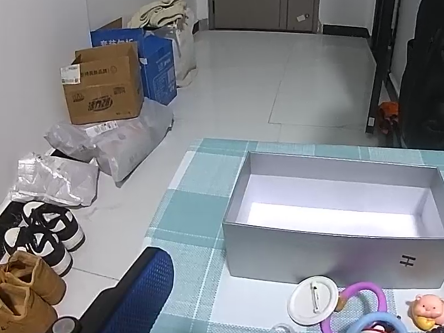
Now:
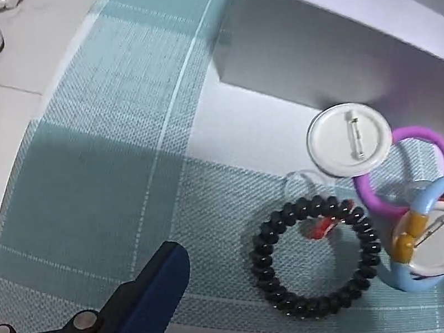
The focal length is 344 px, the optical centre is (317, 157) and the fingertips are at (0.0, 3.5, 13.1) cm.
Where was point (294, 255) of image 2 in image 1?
out of view
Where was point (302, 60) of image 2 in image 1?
[272, 257]
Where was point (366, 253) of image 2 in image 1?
out of view
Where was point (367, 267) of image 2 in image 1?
out of view
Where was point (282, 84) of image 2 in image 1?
[270, 272]
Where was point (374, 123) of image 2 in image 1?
[327, 287]
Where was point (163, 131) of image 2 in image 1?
[196, 308]
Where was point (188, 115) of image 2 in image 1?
[211, 298]
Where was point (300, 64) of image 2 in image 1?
[272, 259]
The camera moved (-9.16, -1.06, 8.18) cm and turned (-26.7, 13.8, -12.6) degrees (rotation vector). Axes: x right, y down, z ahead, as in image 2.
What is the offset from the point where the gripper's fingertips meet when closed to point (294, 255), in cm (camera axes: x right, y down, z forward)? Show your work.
Same point in image 1: out of view, so can't triangulate
Depth by eye ≈ 14.4 cm
Right of the camera = (x - centre x) · depth / focal length = (294 - 317) · 14.4 / 344 = -1.0 cm
Down from the camera = (y - centre y) · depth / focal length = (255 - 157) · 14.4 / 344 = 4.1 cm
From the fingertips = (right, down, depth) - fingertips = (-1.0, 4.1, 14.4) - (0.0, 3.5, 13.1) = (-1.0, 0.6, 1.3) cm
Between the fingers? maybe
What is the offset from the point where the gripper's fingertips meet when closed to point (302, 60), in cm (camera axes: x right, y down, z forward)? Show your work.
Same point in image 1: (272, 257)
Lens distortion: small
With the camera's turn undone = (272, 257) rotated by (26.7, -13.8, 12.6) degrees = (180, 72)
Disparity in x = 180 - 302 = -122 px
Pixels from centre = 180 - 317 = -137 px
Depth = (focal length · move right - pixels from centre · move ahead) / disparity = (344 · (-9.16) - (-137) · 8.18) / (-122) = (-3151.04 - (-1120.66)) / (-122) = -2030.38 / (-122) = 16.6 cm
Right of the camera = (x - centre x) · depth / focal length = (302 - 317) · 16.6 / 344 = -0.7 cm
Down from the camera = (y - centre y) · depth / focal length = (60 - 157) · 16.6 / 344 = -4.7 cm
From the fingertips = (right, down, depth) - fingertips = (-0.7, -4.7, 16.6) - (0.0, 3.5, 13.1) = (-0.7, -8.2, 3.5) cm
Between the fingers? no
